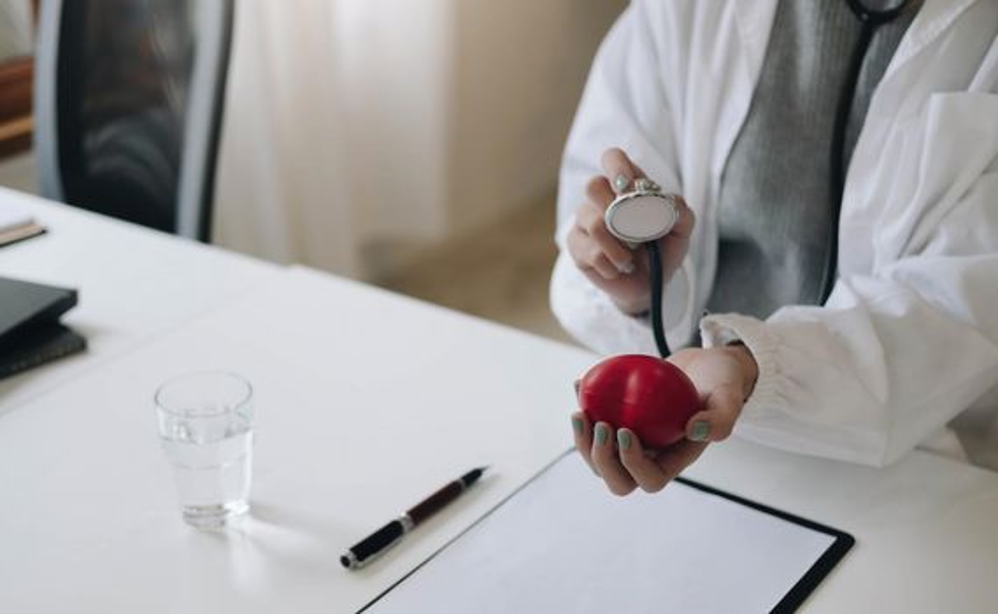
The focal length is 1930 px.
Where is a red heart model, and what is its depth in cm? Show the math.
Position in the image: (641, 397)
Endpoints: (579, 381), (695, 413)
Size in pixels = √((695 − 579)² + (413 − 381)²) = 120 px
True size ≈ 7.3 cm
Depth = focal length × true size / size in pixels = 1930 × 7.3 / 120 = 117.4 cm
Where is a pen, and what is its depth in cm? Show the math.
Position in the image: (407, 521)
Endpoints: (344, 565), (486, 467)
Size in pixels = √((486 − 344)² + (565 − 467)²) = 173 px
True size ≈ 11.1 cm
Depth = focal length × true size / size in pixels = 1930 × 11.1 / 173 = 123.8 cm
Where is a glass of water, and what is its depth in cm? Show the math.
Position in the image: (207, 444)
Endpoints: (200, 372), (218, 527)
Size in pixels = √((218 − 200)² + (527 − 372)²) = 156 px
True size ≈ 10.3 cm
Depth = focal length × true size / size in pixels = 1930 × 10.3 / 156 = 127.4 cm
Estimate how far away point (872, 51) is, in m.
1.47
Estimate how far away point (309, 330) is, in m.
1.51
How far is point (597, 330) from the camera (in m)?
1.52
